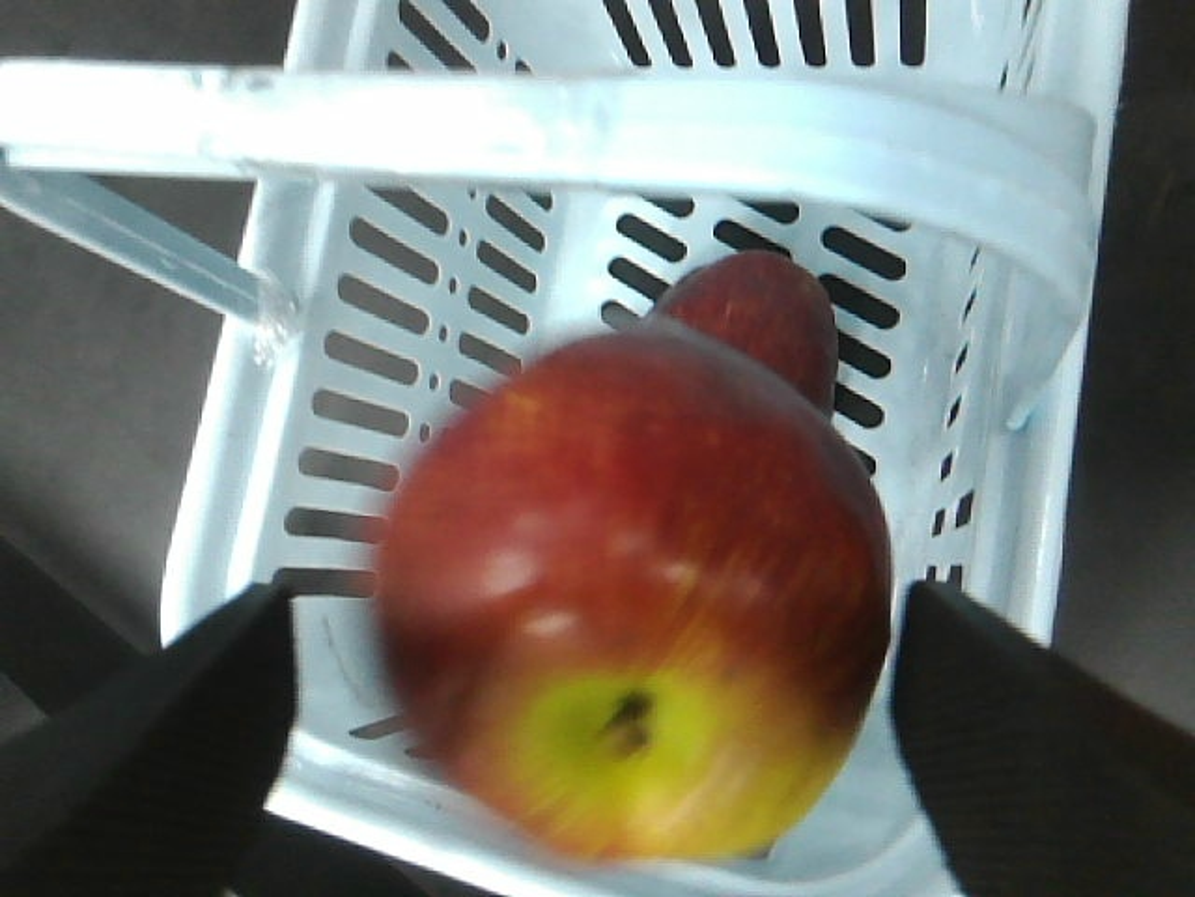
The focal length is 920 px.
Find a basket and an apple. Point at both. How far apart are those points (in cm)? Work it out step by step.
Basket: at (492, 176), depth ≈ 11.4 cm
Apple: at (637, 574), depth ≈ 10.4 cm
Gap in the image plane ≈ 5.0 cm
Depth gap = 11.4 - 10.4 = 1.0 cm
Total distance = sqrt(gap in the image plane^2 + depth gap^2) = sqrt(5.0^2 + 1.0^2) = 5.1 cm
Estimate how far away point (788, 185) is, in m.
0.108
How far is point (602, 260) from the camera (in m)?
0.363
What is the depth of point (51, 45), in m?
0.528
